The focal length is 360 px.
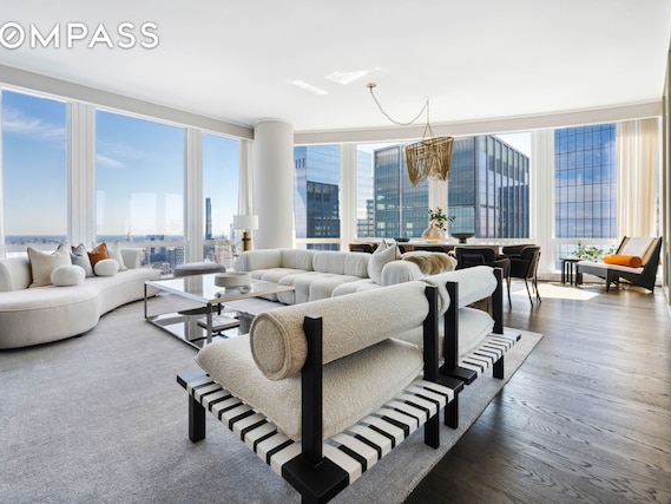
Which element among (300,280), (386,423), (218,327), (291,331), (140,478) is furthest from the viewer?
(300,280)

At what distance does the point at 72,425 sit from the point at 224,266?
4418mm

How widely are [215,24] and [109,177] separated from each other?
9.71ft

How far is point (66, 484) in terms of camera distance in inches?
49.9

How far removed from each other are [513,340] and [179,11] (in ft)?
12.3

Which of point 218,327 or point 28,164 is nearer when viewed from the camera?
point 218,327

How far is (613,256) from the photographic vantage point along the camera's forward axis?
214 inches

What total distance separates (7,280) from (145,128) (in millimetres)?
3315

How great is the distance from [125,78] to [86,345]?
3.52 m

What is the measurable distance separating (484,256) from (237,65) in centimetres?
365

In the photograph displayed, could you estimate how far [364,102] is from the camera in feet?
18.1

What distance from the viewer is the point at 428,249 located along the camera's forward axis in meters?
4.80

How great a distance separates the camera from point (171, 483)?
1.28 m

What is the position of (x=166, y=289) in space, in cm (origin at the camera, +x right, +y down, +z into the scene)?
(-156, 35, 327)

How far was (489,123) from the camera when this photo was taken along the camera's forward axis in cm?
641

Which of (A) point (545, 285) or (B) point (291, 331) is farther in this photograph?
(A) point (545, 285)

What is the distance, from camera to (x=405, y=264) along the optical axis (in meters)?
2.83

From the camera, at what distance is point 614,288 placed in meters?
5.53

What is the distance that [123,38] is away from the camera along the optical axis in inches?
143

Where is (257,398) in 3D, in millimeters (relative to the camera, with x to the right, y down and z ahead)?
(-241, 451, 1102)

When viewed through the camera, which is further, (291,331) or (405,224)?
(405,224)

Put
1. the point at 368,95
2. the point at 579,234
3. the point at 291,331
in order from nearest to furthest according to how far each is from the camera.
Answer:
the point at 291,331 < the point at 368,95 < the point at 579,234

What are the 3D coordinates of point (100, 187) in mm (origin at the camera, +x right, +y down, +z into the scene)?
(-3356, -927, 5035)
